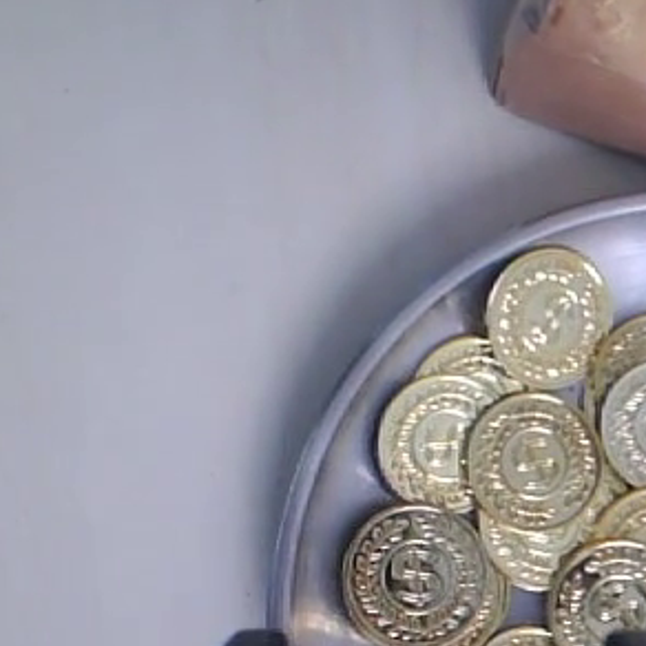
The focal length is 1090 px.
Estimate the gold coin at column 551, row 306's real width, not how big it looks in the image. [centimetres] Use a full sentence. The width of the gold coin at column 551, row 306 is 2.9 centimetres.
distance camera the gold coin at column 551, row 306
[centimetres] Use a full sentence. In camera coordinates, the gold coin at column 551, row 306 has a depth of 26.9 centimetres.
